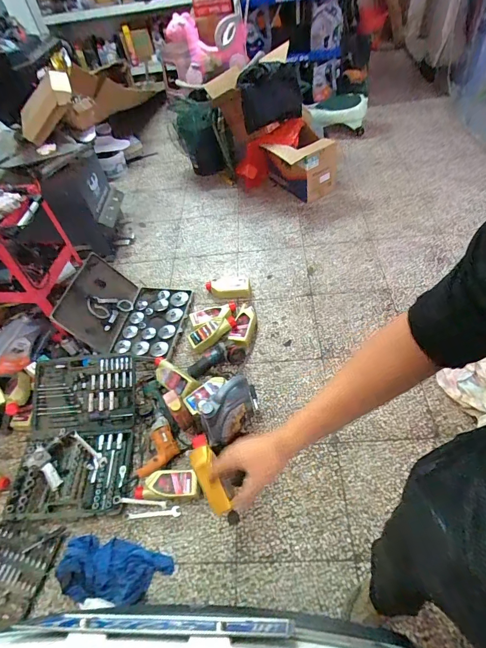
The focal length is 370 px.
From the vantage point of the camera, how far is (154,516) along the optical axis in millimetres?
1346

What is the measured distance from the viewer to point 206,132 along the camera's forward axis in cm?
257.3

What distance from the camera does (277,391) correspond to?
1608 millimetres

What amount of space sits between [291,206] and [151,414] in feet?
5.291

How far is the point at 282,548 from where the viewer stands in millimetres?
1246

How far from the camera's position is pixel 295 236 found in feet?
7.277

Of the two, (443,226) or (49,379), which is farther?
(443,226)

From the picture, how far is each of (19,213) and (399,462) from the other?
67.87 inches

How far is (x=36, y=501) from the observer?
138.7 cm

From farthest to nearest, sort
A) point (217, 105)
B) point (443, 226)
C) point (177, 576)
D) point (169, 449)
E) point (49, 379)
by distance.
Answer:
point (217, 105), point (443, 226), point (49, 379), point (169, 449), point (177, 576)

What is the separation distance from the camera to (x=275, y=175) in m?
2.508

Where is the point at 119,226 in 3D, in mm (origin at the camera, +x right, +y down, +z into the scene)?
(-792, -625, 2366)

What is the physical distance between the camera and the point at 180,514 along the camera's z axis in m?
1.336

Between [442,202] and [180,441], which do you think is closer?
[180,441]

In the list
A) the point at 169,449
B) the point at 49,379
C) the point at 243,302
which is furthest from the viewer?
the point at 243,302

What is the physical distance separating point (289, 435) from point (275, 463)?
4.6cm

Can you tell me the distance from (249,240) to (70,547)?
174.8 cm

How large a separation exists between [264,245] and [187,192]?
2.949 feet

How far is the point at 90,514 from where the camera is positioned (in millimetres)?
1350

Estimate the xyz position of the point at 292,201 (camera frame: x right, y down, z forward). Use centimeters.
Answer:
(33.3, -81.8, 246.3)

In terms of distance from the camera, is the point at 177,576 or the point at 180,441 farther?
the point at 180,441

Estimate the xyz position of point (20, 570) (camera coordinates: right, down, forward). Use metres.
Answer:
(-0.770, 0.853, 1.275)

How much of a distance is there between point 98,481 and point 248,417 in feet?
2.061
